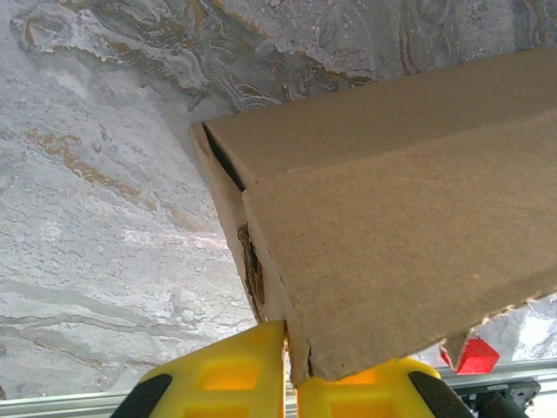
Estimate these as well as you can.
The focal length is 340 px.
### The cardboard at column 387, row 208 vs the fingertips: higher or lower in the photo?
higher

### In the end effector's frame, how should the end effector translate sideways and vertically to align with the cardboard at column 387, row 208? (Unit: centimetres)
2.8 centimetres to the right; 3.1 centimetres up

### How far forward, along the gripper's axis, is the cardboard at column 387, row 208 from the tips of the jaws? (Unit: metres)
0.018 metres

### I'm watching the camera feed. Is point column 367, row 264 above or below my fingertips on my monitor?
above

